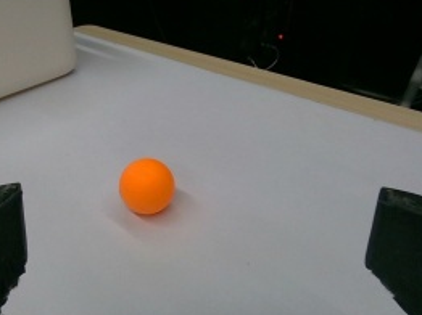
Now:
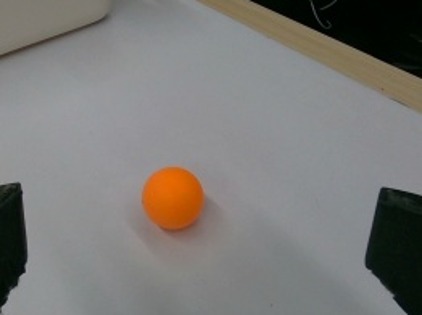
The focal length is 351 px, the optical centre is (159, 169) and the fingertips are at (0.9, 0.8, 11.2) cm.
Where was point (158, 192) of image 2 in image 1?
[134, 180]
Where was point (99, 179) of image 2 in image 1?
[78, 187]
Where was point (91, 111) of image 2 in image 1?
[65, 139]
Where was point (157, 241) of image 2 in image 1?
[137, 228]
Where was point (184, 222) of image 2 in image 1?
[159, 206]
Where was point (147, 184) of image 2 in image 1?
[123, 174]
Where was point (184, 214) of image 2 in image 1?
[159, 198]
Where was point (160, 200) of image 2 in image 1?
[136, 186]
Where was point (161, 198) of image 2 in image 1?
[137, 184]
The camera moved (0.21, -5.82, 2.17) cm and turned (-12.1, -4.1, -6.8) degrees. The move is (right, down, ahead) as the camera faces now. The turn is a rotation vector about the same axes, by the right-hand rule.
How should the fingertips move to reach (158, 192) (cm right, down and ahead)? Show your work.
In image 1: (134, 180)
Lens distortion: small
With the camera's turn undone = (134, 180) rotated by (12.1, 4.1, 6.8) degrees = (162, 104)
Parallax in y = 104 - 192 = -88 px
Pixels from centre = 104 - 169 = -65 px
Depth = (focal length * move down - pixels from centre * move ahead) / parallax = (351 * (-5.82) - (-65) * 2.17) / (-88) = (-2042.82 - (-141.05)) / (-88) = -1901.77 / (-88) = 21.6 cm
Right of the camera = (x - centre x) * depth / focal length = (158 - 159) * 21.6 / 351 = -0.1 cm
Down from the camera = (y - centre y) * depth / focal length = (192 - 169) * 21.6 / 351 = 1.4 cm
Offset = (right, down, depth) - fingertips = (-0.1, 1.4, 21.6) - (0.9, 0.8, 11.2) = (-1.0, 0.6, 10.4) cm
Would closing now pinch that exact spot? no
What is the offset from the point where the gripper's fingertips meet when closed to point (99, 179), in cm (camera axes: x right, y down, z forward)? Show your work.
In image 1: (78, 187)
Lens distortion: small
With the camera's turn undone = (78, 187) rotated by (12.1, 4.1, 6.8) degrees = (106, 104)
Parallax in y = 104 - 179 = -75 px
Pixels from centre = 104 - 169 = -65 px
Depth = (focal length * move down - pixels from centre * move ahead) / parallax = (351 * (-5.82) - (-65) * 2.17) / (-75) = (-2042.82 - (-141.05)) / (-75) = -1901.77 / (-75) = 25.4 cm
Right of the camera = (x - centre x) * depth / focal length = (99 - 159) * 25.4 / 351 = -4.3 cm
Down from the camera = (y - centre y) * depth / focal length = (179 - 169) * 25.4 / 351 = 0.7 cm
Offset = (right, down, depth) - fingertips = (-4.3, 0.7, 25.4) - (0.9, 0.8, 11.2) = (-5.2, -0.1, 14.2) cm
Would closing now pinch that exact spot? no
